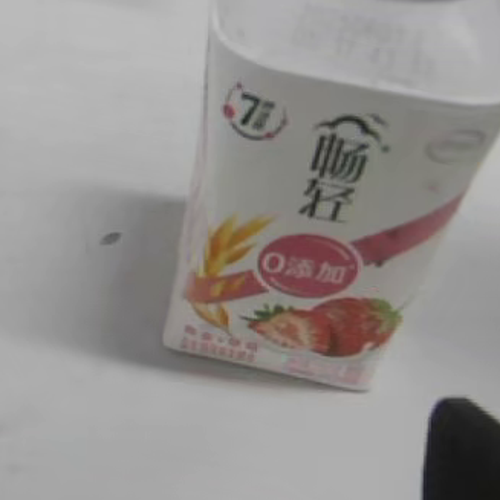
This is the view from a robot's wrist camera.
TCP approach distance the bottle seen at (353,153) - 23 mm
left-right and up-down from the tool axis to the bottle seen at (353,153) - 26 mm right / 44 mm up
